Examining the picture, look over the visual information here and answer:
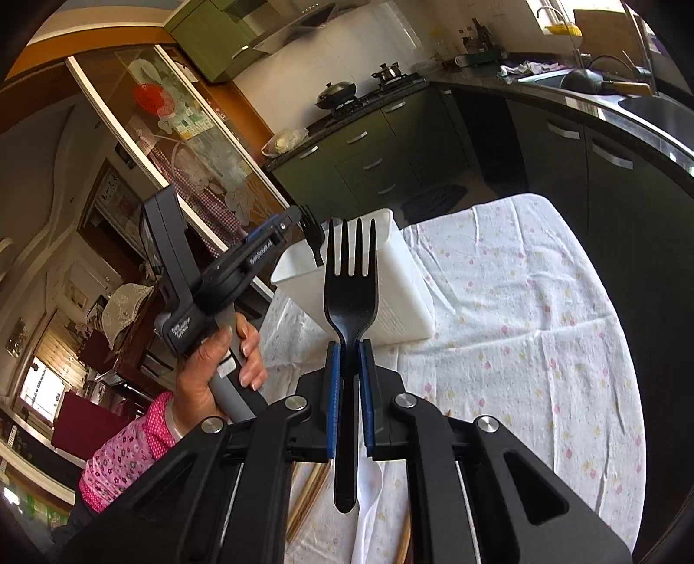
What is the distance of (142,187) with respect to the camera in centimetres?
227.7

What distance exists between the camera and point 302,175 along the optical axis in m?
1.757

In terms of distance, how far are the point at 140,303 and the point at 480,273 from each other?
2.032 metres

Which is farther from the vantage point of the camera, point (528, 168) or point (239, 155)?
point (239, 155)

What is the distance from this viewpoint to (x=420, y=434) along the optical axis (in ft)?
0.218

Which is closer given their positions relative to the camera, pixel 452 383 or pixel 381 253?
pixel 381 253

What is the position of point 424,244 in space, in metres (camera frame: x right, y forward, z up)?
(0.135, 0.436, 0.071)

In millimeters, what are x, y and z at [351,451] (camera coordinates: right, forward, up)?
(3, 98, -70)

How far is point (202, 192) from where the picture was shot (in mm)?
1122

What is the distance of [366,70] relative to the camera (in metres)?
1.601

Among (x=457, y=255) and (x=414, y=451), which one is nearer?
(x=414, y=451)

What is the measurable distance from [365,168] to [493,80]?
112.0 cm

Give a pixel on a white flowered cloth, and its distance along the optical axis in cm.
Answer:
[521, 326], 25.5 cm

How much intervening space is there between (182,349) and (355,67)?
229.0 centimetres

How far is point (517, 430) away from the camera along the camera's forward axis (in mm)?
189

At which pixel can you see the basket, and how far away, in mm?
[399, 300], 267 mm

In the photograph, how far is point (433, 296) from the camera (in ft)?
1.166

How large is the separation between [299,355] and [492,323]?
0.296 meters

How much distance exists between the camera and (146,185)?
7.419ft
